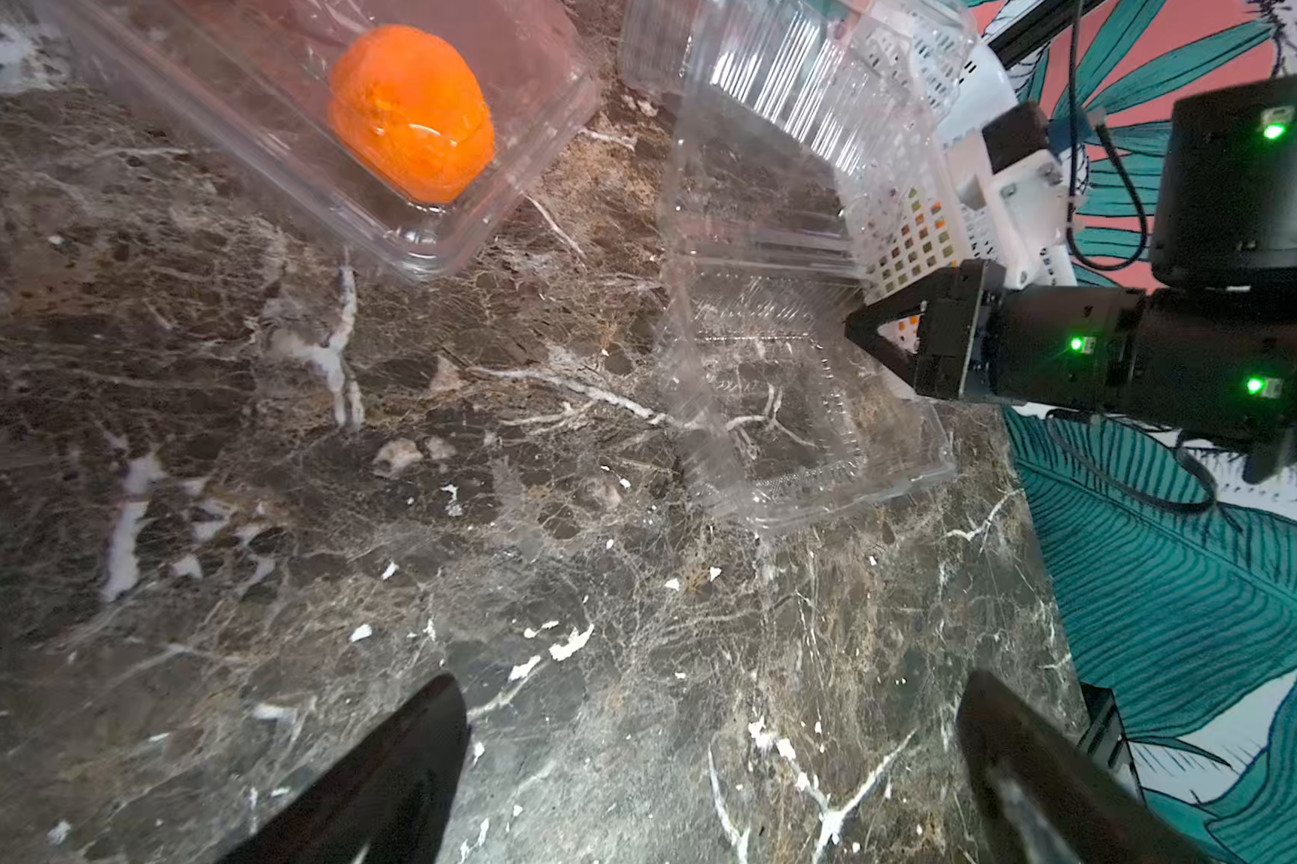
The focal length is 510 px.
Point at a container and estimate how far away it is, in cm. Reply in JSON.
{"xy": [231, 51], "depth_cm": 19.2}
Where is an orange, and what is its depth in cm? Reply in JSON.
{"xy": [406, 104], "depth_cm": 18.7}
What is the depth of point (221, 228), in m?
0.18
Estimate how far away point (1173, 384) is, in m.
0.20
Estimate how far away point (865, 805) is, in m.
0.31
